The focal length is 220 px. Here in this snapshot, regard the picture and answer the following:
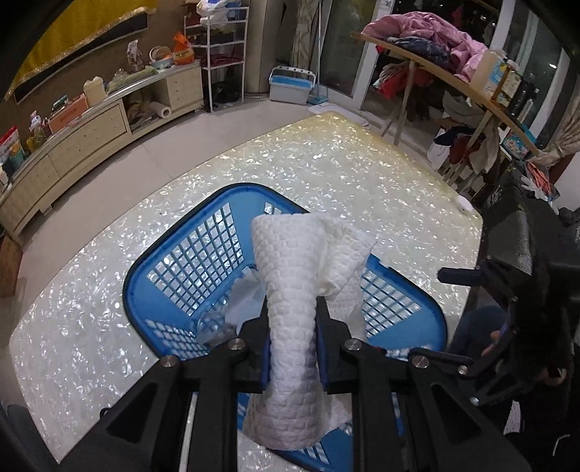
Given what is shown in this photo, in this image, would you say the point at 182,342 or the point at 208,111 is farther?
the point at 208,111

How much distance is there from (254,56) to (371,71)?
0.919 m

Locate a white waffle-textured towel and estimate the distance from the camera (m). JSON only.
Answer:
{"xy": [293, 320], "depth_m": 0.098}

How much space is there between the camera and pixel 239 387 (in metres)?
0.065

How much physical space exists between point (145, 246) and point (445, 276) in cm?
41.8

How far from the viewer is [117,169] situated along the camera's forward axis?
0.966m

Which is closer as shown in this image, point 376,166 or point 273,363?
point 273,363

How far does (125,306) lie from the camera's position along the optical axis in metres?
0.137

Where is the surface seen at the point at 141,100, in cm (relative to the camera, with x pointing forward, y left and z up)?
(105.8, 107.5, 101.6)

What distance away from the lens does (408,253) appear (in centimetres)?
36.8

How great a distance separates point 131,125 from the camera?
1.031 meters

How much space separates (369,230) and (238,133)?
1183 millimetres

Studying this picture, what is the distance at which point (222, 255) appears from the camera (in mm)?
252

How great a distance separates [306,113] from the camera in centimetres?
148.9

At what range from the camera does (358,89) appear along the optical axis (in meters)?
1.500

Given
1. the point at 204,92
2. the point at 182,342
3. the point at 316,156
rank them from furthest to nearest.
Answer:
the point at 204,92
the point at 316,156
the point at 182,342

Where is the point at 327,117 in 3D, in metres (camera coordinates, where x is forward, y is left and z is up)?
(0.600, -0.106, 0.387)

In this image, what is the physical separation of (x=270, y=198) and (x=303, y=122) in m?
0.452
